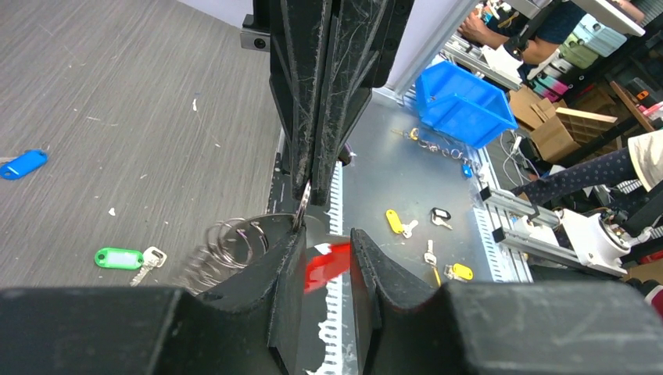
Operator: What forward advance puts the fingertips level with the green key at (x=111, y=258)?
Robot: Approx. 10.1 cm.
Operator: Question for the scene: gripper goes 50 cm ahead in its facing direction — is the tiny blue-headed key at (x=33, y=159) still beyond it? Yes or no?
Robot: No.
Operator: Tell me whether the tiny blue-headed key at (x=33, y=159) sits left of the fingers. Yes or no?
Robot: Yes.
Operator: I'm aiming for the green key at (x=111, y=258): left or right from here?
Robot: Confirmed: left.
